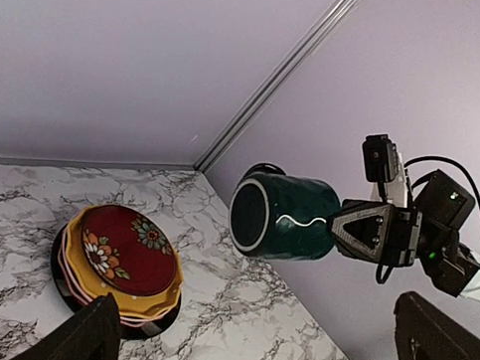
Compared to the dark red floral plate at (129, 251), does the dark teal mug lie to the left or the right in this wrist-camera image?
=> Right.
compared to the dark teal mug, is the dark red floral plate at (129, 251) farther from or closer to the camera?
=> Farther.
